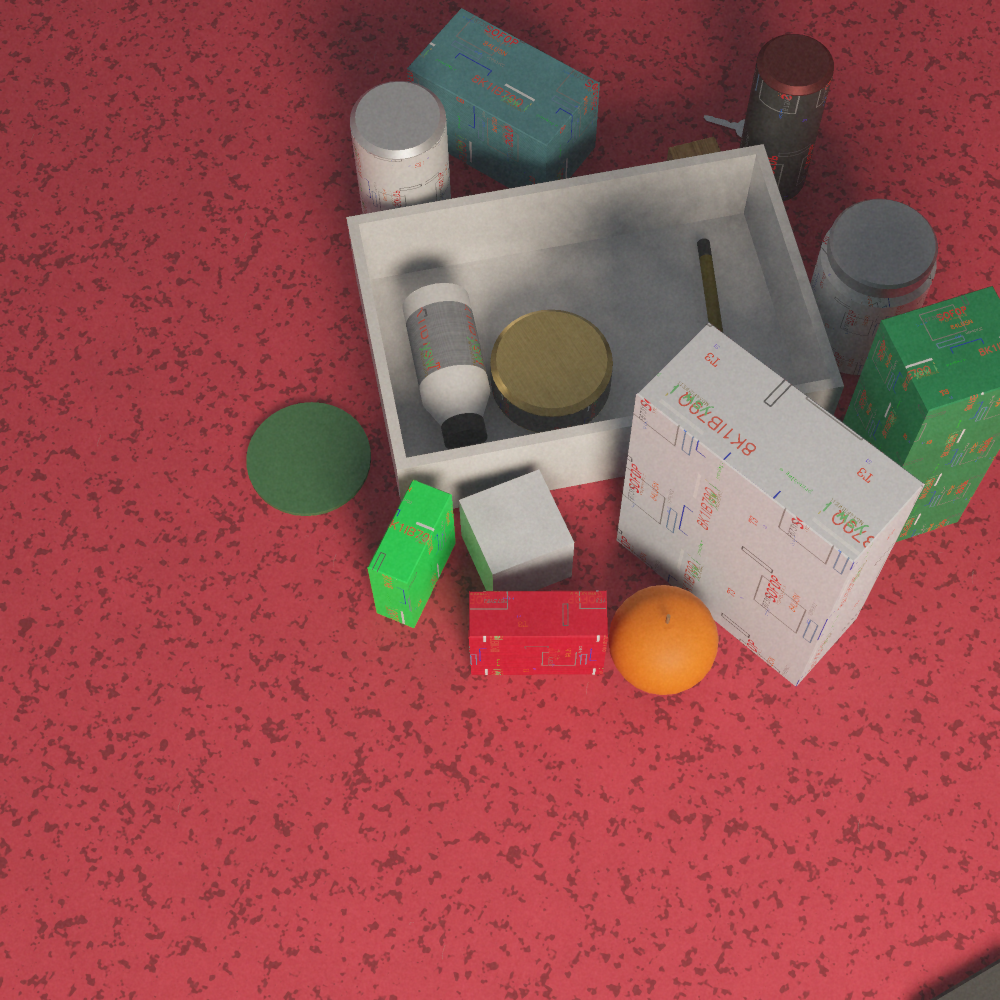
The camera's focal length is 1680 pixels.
what is distance of the bottle at (448, 361) to the camera
I need it in millimeters. Just the number.
Answer:
1150
Camera distance of point (583, 621)? I need it in millimeters. Just the number.
Answer:
1047
Camera-to-cube at (517, 535) range? I need it in millimeters. Just the number.
Answer:
1088
Does the can at (788, 106) lie beyond 500 mm of the camera? True or false?
Answer:
true
Compute the depth of the coaster at (308, 459) in camera coordinates. I need it in millimeters. Just the number.
Answer:
1172
Say the depth of point (851, 411). I need it in millimeters. Just the number.
Answer:
1077
